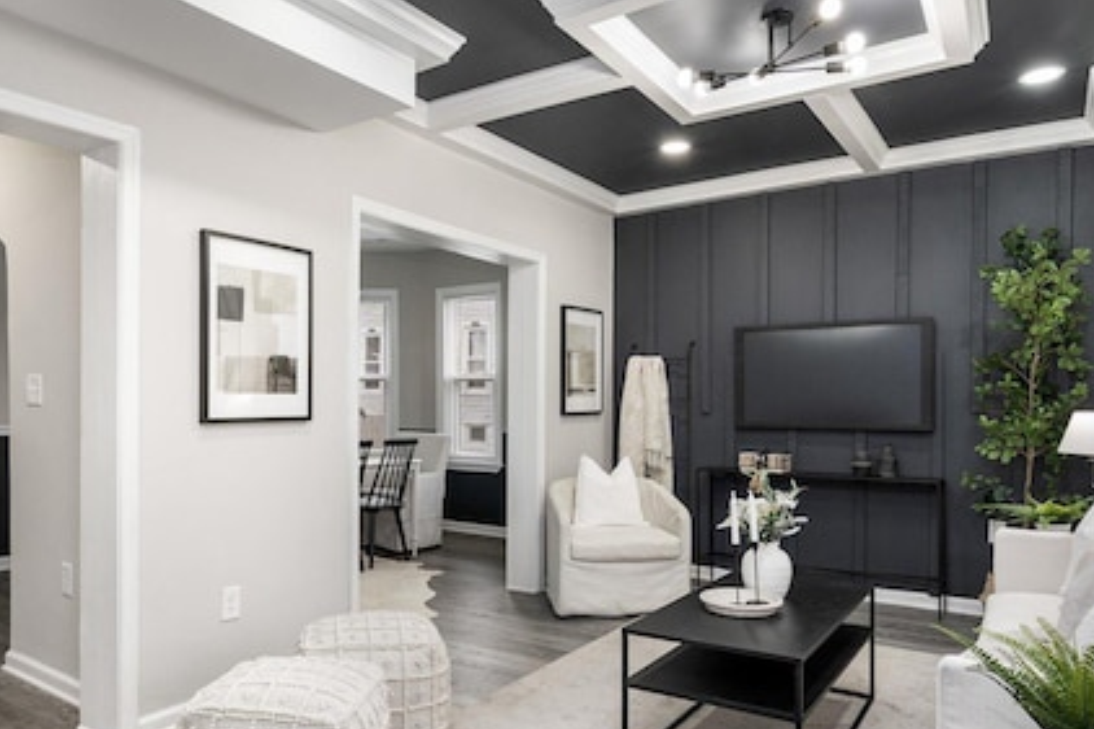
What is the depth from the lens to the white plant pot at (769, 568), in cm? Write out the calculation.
Opposite edges: (773, 541), (773, 603)
Real span across the view ≈ 23.9 cm
Apparent span = 603 - 541 = 62 px
Focal length ≈ 810 px
Distance = focal length × real span / apparent span = 810 × 23.9 / 62 = 312.2 cm
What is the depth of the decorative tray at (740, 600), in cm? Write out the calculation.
Opposite edges: (698, 596), (780, 609)
Real span across the view ≈ 31.7 cm
Apparent span = √((780 - 698)² + (609 - 596)²) = 83 px
Distance = focal length × real span / apparent span = 810 × 31.7 / 83 = 309.4 cm
